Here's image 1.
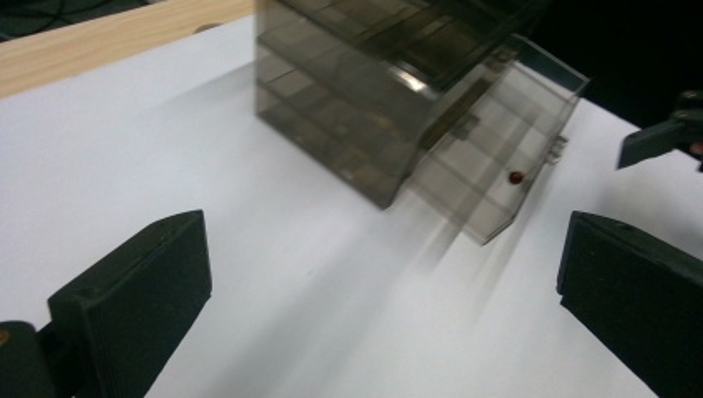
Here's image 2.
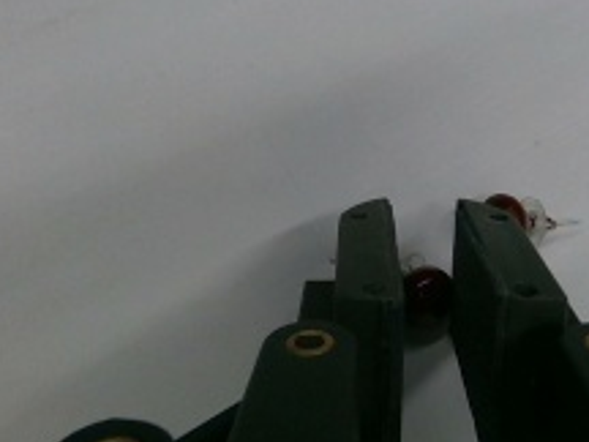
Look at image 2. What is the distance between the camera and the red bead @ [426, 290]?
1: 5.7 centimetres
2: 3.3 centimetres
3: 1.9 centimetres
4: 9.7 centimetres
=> 4: 9.7 centimetres
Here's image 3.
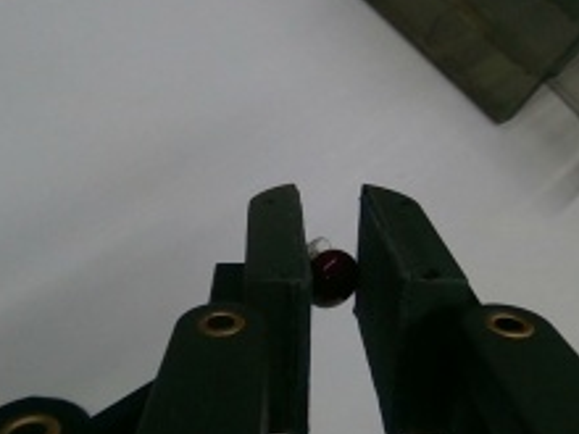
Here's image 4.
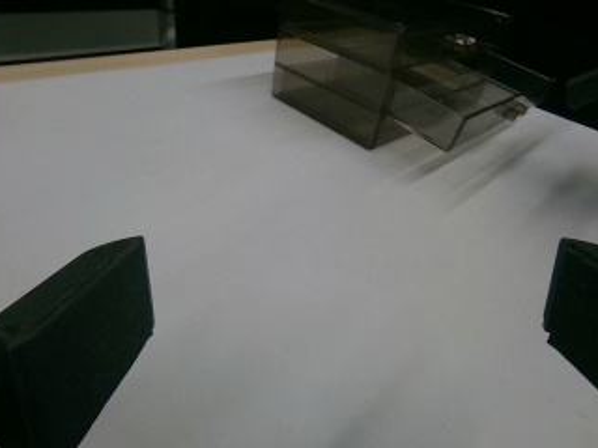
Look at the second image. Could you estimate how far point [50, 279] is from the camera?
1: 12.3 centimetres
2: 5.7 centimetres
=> 1: 12.3 centimetres
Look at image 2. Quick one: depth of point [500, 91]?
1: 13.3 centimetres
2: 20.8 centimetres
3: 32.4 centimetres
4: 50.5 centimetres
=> 1: 13.3 centimetres
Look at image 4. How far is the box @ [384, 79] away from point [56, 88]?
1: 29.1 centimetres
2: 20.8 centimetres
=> 1: 29.1 centimetres
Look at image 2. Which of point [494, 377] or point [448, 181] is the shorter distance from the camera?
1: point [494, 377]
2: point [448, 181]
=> 1: point [494, 377]
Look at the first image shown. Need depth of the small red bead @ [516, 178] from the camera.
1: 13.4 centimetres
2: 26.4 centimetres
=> 2: 26.4 centimetres
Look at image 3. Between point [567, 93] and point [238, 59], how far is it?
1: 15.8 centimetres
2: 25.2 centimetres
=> 1: 15.8 centimetres
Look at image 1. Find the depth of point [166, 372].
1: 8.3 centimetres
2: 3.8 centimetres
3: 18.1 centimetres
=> 3: 18.1 centimetres
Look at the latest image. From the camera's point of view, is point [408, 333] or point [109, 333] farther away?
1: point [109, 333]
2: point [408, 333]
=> 2: point [408, 333]
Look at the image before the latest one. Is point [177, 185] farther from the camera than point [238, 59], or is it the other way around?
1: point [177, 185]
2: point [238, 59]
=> 2: point [238, 59]
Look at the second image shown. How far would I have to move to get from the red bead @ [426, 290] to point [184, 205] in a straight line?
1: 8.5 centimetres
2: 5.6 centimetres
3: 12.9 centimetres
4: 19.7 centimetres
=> 2: 5.6 centimetres
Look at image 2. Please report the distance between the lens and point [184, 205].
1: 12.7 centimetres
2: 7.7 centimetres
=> 1: 12.7 centimetres
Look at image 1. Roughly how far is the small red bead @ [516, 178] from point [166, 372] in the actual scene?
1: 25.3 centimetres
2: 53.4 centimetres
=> 1: 25.3 centimetres
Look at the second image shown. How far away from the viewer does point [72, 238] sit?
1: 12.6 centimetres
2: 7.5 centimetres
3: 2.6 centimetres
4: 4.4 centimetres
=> 1: 12.6 centimetres
